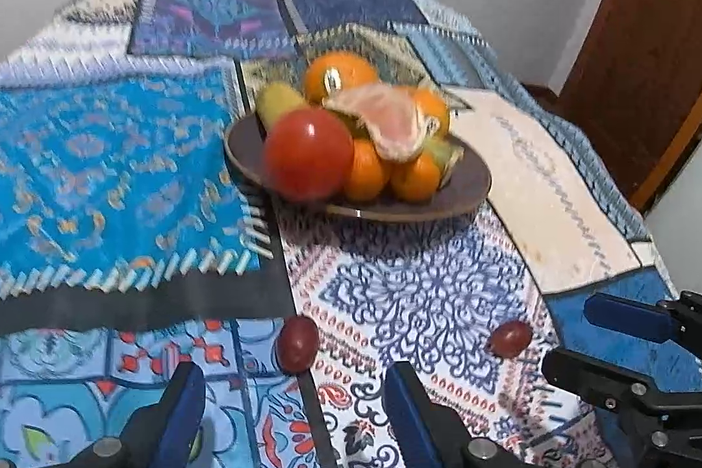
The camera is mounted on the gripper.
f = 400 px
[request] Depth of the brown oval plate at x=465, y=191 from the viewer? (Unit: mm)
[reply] Roughly 252 mm from the viewpoint.
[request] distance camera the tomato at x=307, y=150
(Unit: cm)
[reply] Around 18 cm.
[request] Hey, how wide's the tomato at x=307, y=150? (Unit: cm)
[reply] I'd put it at 5 cm.
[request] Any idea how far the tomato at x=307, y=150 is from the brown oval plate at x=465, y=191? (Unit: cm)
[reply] Roughly 13 cm in a straight line.
